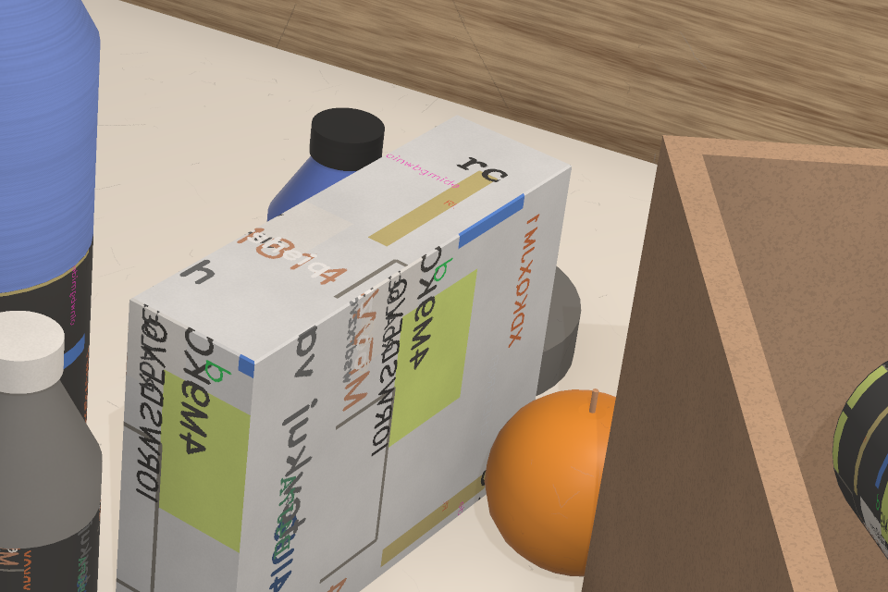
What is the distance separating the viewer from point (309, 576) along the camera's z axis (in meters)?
0.930

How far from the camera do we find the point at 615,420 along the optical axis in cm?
91.4

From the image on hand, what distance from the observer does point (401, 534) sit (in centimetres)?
98.1

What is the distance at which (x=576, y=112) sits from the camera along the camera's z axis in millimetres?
1302

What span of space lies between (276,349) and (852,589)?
26.6cm

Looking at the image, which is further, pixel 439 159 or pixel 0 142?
pixel 439 159

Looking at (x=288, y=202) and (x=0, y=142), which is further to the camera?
(x=288, y=202)

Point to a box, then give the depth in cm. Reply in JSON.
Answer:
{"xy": [339, 372], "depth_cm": 88.5}

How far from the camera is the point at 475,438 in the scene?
1003mm

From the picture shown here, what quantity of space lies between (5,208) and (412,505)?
23.4 cm

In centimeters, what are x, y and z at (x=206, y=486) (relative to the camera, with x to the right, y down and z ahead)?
(-8.5, 6.8, 87.4)

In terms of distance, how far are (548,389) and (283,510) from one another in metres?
0.242

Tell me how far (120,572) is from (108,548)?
0.183 feet

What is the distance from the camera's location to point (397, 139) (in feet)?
4.230

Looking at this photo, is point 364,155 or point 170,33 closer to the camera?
point 364,155

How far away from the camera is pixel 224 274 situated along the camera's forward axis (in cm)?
87.8

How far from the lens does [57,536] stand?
2.695 ft

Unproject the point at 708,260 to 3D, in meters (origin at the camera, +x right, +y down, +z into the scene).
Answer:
(0.085, -0.011, 0.787)
